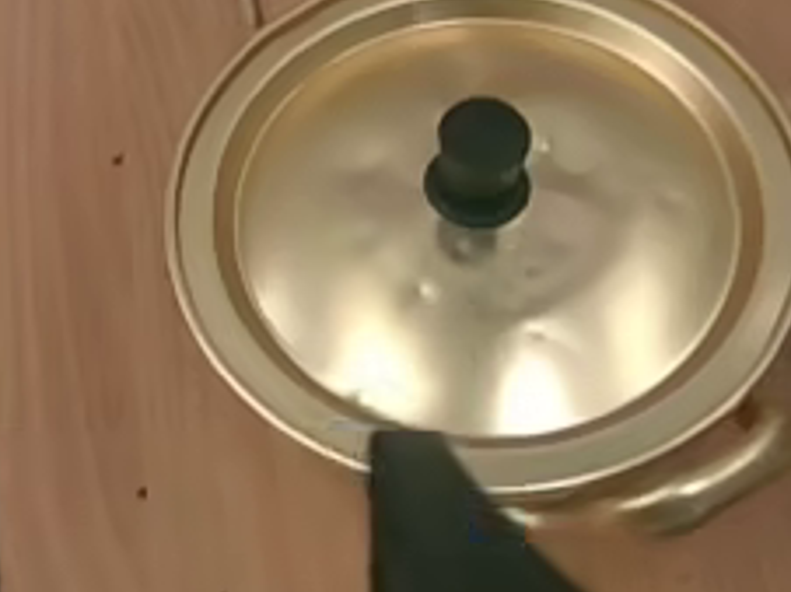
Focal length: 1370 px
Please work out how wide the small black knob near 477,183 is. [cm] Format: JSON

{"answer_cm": 2.2}

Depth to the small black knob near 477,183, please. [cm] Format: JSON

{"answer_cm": 33.9}

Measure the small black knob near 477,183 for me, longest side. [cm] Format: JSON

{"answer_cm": 3.2}

